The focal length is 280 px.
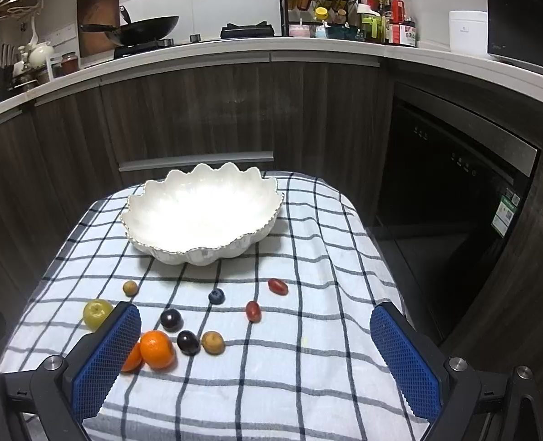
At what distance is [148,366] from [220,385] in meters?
0.092

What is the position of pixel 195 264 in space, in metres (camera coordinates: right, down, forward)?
(-0.108, 0.063, 0.389)

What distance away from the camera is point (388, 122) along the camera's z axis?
33.44 inches

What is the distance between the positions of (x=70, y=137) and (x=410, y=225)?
125.5 centimetres

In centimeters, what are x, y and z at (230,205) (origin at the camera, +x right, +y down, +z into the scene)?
(-8.3, -3.0, 56.0)

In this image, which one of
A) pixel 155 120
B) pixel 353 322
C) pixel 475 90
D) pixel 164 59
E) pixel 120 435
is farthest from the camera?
pixel 155 120

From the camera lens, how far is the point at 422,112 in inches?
25.08

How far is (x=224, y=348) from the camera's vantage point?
11.98 inches

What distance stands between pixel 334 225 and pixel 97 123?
0.890m

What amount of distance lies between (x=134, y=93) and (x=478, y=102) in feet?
3.180

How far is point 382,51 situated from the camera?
2.353ft

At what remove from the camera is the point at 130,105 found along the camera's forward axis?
0.809 m

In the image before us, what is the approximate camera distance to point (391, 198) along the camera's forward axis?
2.999 feet

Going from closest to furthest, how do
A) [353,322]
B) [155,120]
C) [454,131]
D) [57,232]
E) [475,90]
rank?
1. [353,322]
2. [475,90]
3. [454,131]
4. [155,120]
5. [57,232]

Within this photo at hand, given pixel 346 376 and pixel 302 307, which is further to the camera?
pixel 302 307

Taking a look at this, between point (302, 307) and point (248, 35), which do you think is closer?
point (302, 307)

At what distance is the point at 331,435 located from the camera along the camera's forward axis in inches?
7.95

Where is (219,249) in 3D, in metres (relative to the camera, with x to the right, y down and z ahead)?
(-0.071, 0.039, 0.374)

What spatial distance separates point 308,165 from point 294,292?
67.7 cm

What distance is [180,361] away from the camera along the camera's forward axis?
0.286 meters

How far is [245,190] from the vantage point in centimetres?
55.9

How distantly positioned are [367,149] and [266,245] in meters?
0.661
